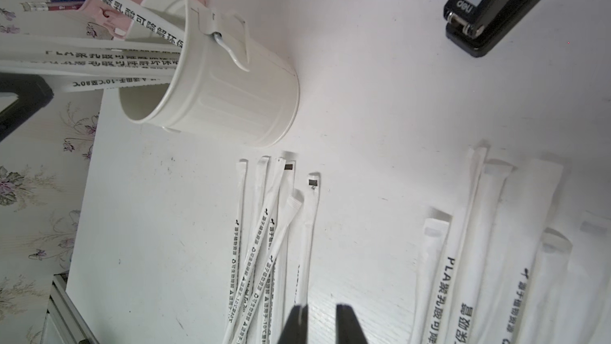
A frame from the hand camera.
From the end effector fingertips to the small white bucket at x=230, y=103 it is 15.7 cm.
